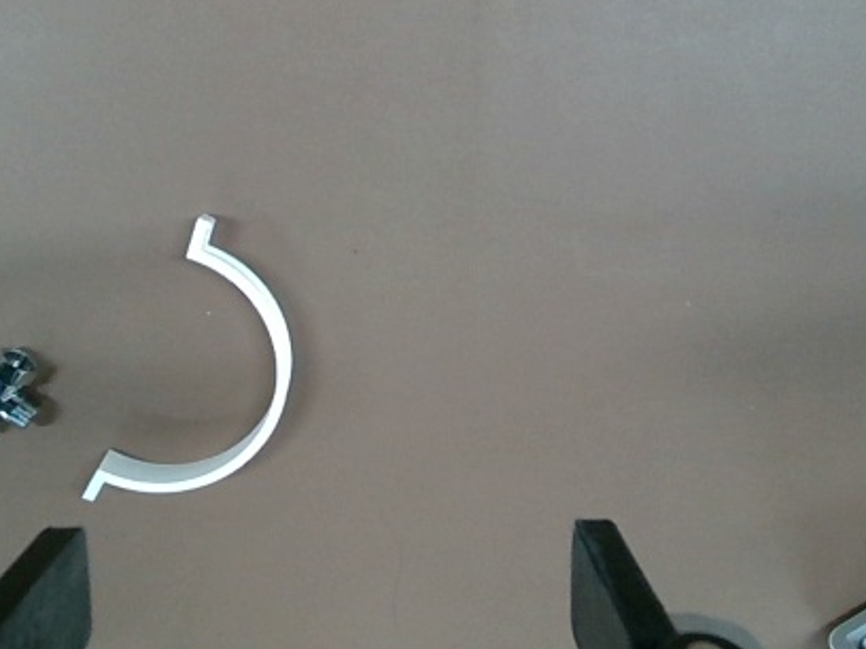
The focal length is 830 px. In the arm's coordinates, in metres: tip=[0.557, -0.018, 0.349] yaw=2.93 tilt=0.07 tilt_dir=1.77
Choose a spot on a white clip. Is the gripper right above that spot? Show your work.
White clip: pixel (281, 370)
Going straight down, the gripper lands at: (353, 243)
Offset right in the picture ≈ -0.049 m
Offset up in the picture ≈ -0.078 m
Picture right, in the arm's axes = (cos(yaw), sin(yaw)) = (cos(2.93), sin(2.93)) = (-0.978, 0.210)
Picture up, in the arm's axes = (-sin(yaw), cos(yaw)) = (-0.210, -0.978)
Move = offset right · picture right + offset up · picture up = -0.049 · (-0.978, 0.210) + (-0.078) · (-0.210, -0.978) = (0.064, 0.066) m
Goal = tip + move = (0.557, -0.018) + (0.064, 0.066) = (0.621, 0.048) m
Distance to move = √(0.064² + 0.066²) = 0.092 m
Lined up (within 0.02 m)? 0.092 ≥ 0.02, so no
